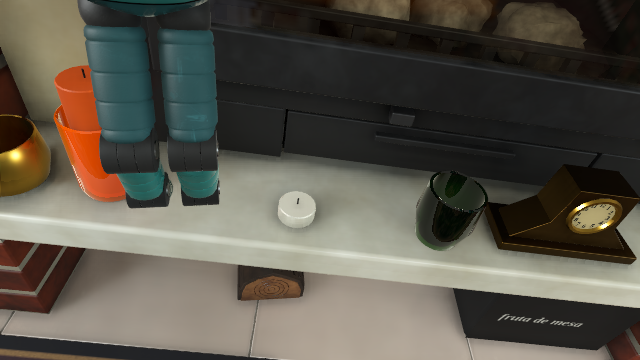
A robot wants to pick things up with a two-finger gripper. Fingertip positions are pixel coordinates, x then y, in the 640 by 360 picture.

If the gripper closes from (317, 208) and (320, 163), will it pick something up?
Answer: No

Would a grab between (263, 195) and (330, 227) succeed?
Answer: Yes

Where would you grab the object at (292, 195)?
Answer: [[268, 207], [325, 216]]

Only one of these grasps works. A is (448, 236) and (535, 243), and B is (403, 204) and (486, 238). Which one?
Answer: B

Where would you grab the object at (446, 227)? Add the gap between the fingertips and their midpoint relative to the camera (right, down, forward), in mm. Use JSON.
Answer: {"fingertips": [[411, 193], [486, 231]], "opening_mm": 79, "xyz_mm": [126, 32, 389]}

